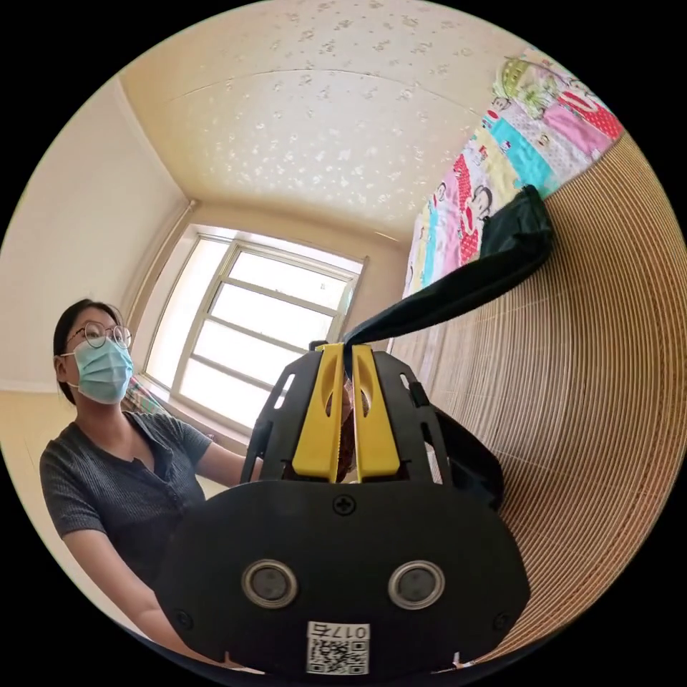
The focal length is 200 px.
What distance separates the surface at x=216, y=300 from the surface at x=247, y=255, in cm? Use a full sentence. Going straight from the surface at x=216, y=300 to the surface at x=247, y=255 covers 65.0 centimeters.
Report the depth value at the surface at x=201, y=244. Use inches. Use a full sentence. The distance from the camera to the surface at x=201, y=244 is 79.9 inches.
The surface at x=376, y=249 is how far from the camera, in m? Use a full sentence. The surface at x=376, y=249 lies at roughly 1.785 meters from the camera.
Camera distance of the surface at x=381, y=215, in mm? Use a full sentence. The surface at x=381, y=215 sits 1481 millimeters from the camera.
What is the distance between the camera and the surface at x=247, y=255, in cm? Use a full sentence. The depth of the surface at x=247, y=255 is 205.7 centimeters.
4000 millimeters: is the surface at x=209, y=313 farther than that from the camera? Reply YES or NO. NO
